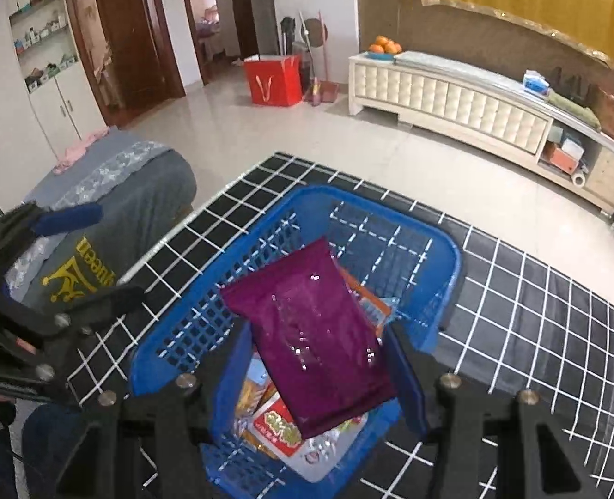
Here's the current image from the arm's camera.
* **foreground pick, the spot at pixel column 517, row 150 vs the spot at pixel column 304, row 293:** The spot at pixel column 304, row 293.
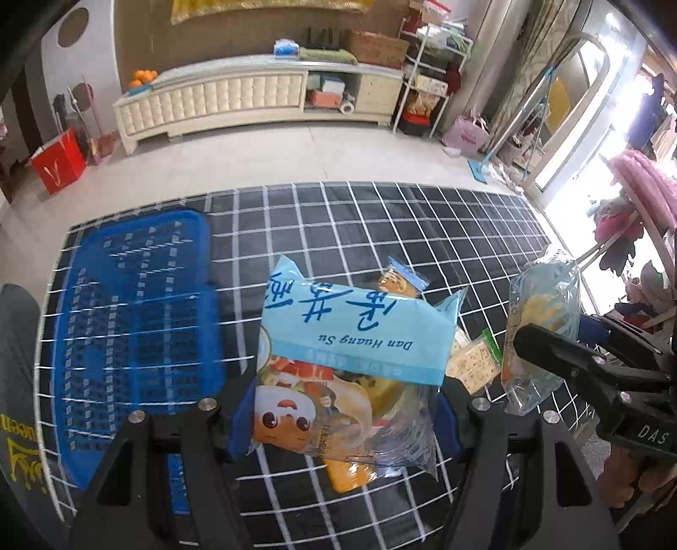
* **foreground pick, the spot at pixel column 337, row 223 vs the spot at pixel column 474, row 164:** The spot at pixel column 337, row 223.
